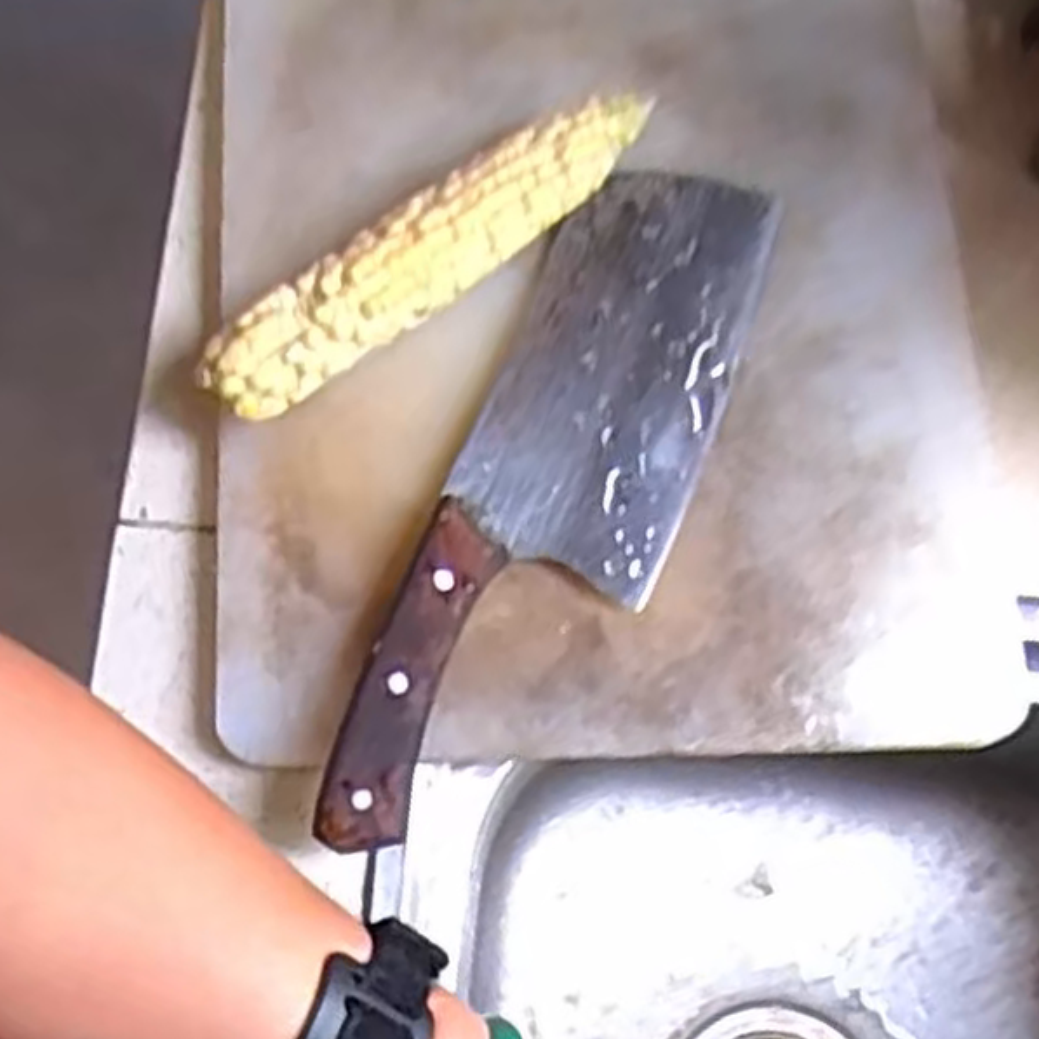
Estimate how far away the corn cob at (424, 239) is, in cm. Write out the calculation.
Opposite edges: (213, 397), (651, 101)
Actual span ≈ 20.3 cm
Span in the image = √((651 - 213)² + (397 - 101)²) = 529 px
Focal length ≈ 1260 px
Depth = focal length · actual span / span in the image = 1260 · 20.3 / 529 = 48.4 cm
